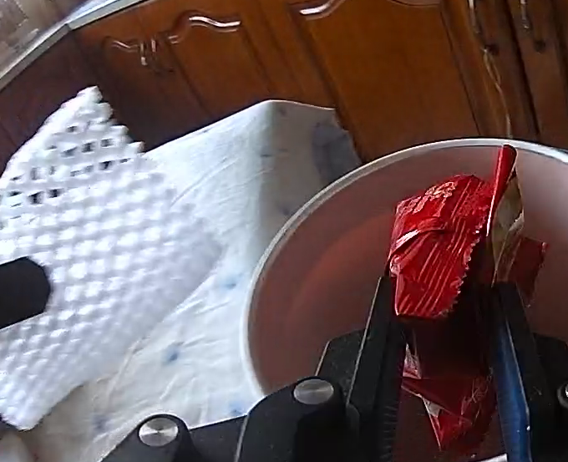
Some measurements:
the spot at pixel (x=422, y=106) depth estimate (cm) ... 81.5
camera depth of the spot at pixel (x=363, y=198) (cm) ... 32.0
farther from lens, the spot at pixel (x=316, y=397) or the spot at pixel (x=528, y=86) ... spot at pixel (x=528, y=86)
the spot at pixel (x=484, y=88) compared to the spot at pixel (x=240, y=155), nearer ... spot at pixel (x=240, y=155)
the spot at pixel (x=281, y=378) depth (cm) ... 25.8
